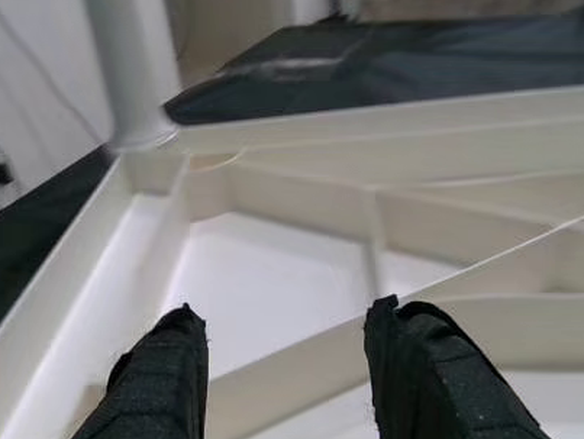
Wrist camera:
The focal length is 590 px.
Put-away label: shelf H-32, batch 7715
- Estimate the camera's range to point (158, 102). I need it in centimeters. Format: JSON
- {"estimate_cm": 41.6}
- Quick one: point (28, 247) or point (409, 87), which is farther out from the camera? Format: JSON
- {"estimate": "point (409, 87)"}
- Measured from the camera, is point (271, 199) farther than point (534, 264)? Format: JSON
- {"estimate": true}
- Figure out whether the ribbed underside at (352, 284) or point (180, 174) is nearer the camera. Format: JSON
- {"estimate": "ribbed underside at (352, 284)"}
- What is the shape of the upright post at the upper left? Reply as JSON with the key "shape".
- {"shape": "cylindrical"}
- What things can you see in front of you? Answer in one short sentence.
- I can see my two black gripper fingers, a pale structure with raised ribs, a pale upright post and some dark sheet-like material.
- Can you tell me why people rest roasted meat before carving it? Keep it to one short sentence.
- Resting helps the meat hold on to more of its juices when it is cut.
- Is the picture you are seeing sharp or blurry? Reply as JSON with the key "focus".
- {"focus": "blurry"}
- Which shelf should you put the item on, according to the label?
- Shelf H-32
